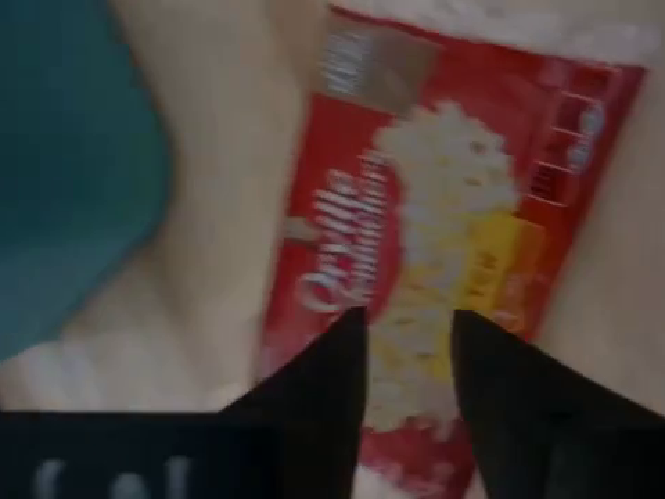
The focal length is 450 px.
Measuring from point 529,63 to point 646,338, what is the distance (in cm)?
9.0

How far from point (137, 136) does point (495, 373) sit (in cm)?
20.4

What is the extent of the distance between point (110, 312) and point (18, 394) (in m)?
0.145

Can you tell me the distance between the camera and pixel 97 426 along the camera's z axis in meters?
0.037

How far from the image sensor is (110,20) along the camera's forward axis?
23.8 centimetres

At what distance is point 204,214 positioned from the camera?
0.730 ft

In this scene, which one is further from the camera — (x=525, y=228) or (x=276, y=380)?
(x=525, y=228)

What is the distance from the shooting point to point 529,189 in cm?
12.8

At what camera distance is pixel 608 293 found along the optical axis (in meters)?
0.131

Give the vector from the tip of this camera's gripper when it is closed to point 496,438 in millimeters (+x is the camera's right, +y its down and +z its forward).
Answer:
(8, 13, -33)

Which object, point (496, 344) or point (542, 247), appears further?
point (542, 247)

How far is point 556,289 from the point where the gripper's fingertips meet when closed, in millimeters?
61

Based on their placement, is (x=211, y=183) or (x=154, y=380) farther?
(x=154, y=380)

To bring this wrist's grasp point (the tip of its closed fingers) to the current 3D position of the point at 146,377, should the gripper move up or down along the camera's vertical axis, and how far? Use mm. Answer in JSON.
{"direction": "down", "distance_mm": 53}

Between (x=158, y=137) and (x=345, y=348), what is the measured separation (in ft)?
0.611

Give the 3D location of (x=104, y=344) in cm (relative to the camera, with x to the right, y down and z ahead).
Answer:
(-13.6, 5.7, 28.2)

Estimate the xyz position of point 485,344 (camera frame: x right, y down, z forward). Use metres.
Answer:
(0.028, 0.018, 0.081)

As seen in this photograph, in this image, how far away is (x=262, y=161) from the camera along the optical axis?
0.199 m

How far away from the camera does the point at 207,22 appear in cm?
20.8

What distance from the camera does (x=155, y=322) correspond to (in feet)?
0.829

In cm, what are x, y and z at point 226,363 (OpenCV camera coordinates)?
(-5.2, 5.6, 22.6)

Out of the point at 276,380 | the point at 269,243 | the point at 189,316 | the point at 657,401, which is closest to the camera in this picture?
the point at 276,380

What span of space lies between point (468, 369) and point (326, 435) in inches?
1.65

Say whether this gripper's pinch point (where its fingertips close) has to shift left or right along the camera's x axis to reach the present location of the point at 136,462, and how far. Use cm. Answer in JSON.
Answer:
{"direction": "left", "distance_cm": 3.6}

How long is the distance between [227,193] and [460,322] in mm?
145

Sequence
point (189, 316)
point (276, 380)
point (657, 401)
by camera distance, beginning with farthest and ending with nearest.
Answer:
1. point (189, 316)
2. point (657, 401)
3. point (276, 380)

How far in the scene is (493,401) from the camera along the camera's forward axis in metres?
0.075
